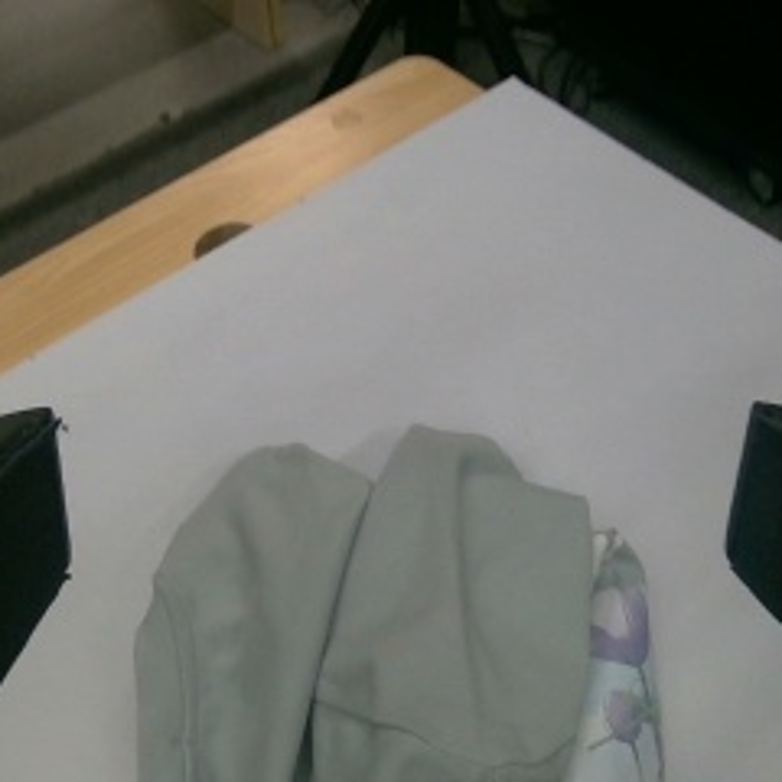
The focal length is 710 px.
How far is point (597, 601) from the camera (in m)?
0.276
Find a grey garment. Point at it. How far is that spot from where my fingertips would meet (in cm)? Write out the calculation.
Where the fingertips would meet: at (383, 438), depth ≈ 11.4 cm
Grey garment: at (392, 627), depth ≈ 24.4 cm
Forward = object depth − fingertip depth = 24.4 − 11.4 = 13.0 cm
Right of the fingertips ≈ 1.4 cm
Down from the fingertips ≈ 7.4 cm
Distance = √(forward² + right² + down²) = √(13.0² + 1.4² + 7.4²) = 15.0 cm
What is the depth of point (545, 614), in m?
0.255
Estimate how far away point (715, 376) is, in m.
0.367
